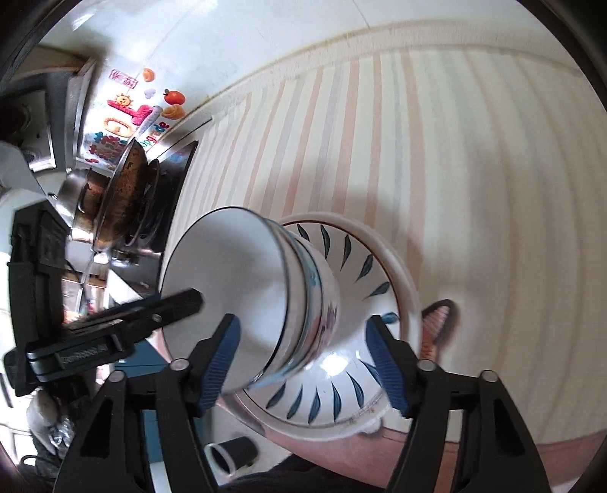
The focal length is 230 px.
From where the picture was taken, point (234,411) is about 25.4 cm away.
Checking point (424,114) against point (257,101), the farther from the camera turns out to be point (257,101).
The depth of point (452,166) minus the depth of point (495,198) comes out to 2.7 cm.
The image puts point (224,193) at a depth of 35.2 cm.
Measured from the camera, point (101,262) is 79.4 cm away.
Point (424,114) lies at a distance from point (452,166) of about 7.5 cm.
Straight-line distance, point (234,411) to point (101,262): 101.9 cm.
